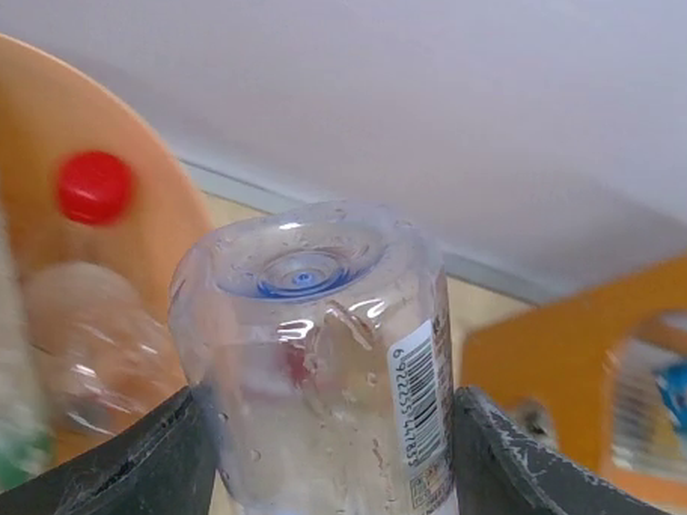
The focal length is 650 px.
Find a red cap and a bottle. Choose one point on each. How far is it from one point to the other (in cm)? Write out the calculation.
Red cap: pixel (95, 178), depth ~ 27.3 cm
Bottle: pixel (309, 295), depth ~ 11.1 cm
Difference in the image plane ~ 11.6 cm
Depth difference = 27.3 - 11.1 = 16.2 cm
Total distance = sqrt(difference in the image plane**2 + depth difference**2) = sqrt(11.6**2 + 16.2**2) = 19.9 cm
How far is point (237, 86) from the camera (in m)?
0.450
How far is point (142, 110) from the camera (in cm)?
49.5
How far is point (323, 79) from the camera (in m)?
0.428
